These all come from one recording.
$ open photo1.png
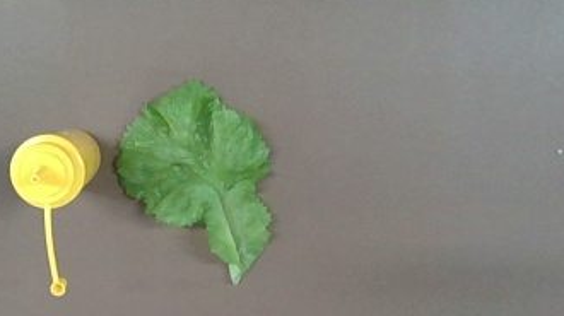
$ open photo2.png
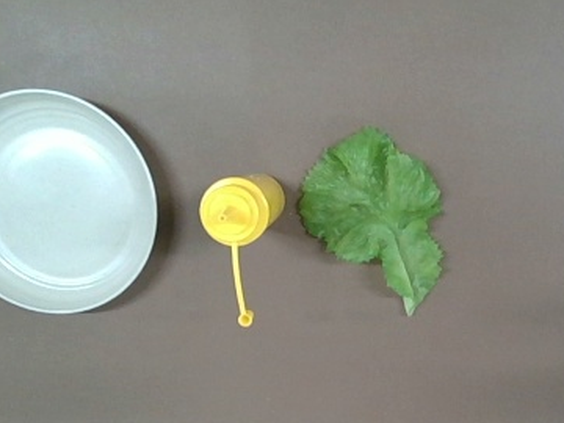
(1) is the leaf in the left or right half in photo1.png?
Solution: left
